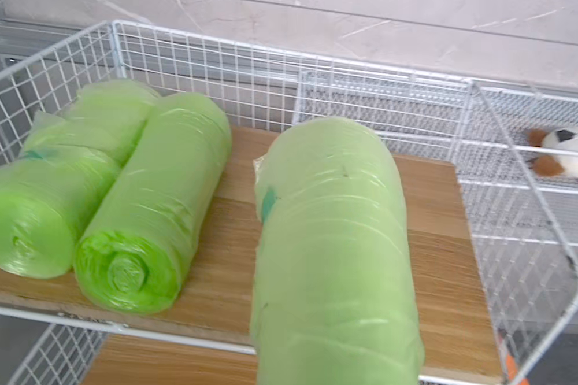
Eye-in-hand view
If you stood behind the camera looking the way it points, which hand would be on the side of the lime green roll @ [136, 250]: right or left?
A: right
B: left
B
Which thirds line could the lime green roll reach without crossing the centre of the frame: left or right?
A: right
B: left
B
